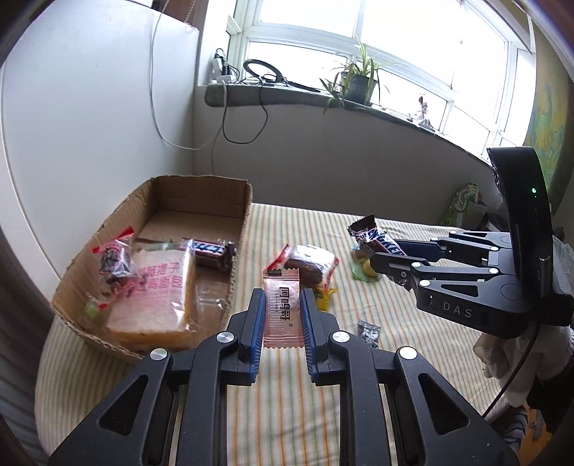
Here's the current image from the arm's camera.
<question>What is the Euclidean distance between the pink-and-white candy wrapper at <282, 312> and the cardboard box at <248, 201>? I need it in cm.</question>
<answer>20.3 cm</answer>
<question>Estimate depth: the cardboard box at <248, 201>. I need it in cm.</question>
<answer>28.4 cm</answer>
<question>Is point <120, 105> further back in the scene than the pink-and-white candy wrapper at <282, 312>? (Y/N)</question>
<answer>Y</answer>
